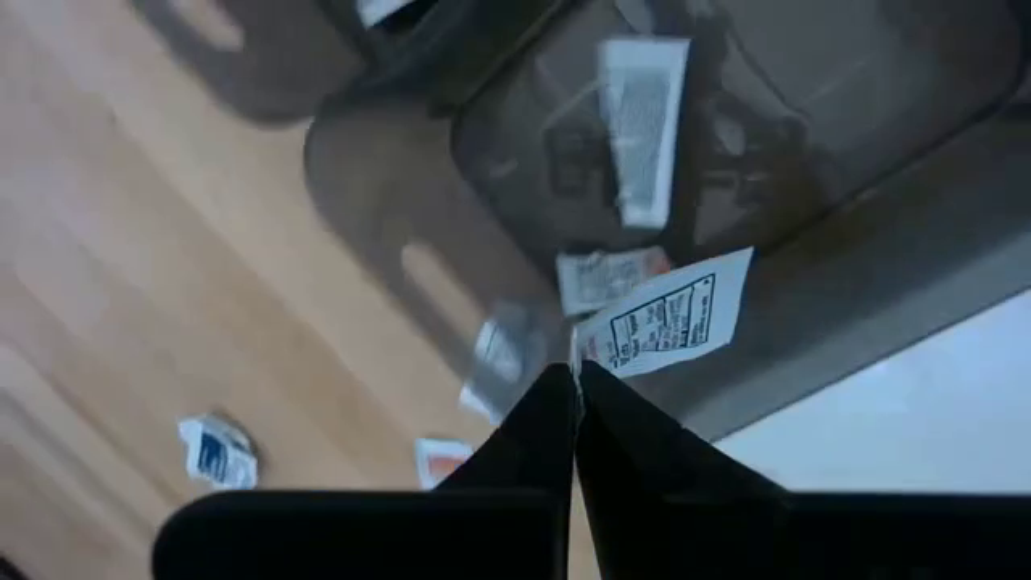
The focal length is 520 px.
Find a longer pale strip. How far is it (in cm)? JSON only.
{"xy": [643, 107], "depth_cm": 17.9}
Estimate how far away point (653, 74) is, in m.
0.175
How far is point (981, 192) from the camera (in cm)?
17.4
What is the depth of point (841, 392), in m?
0.215
